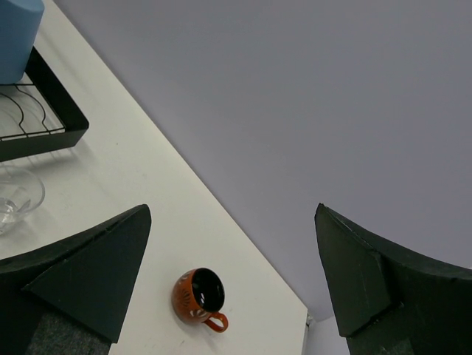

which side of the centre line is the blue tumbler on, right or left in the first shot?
left

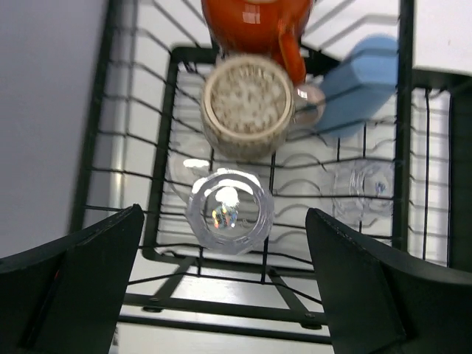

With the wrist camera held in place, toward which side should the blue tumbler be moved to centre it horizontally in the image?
left

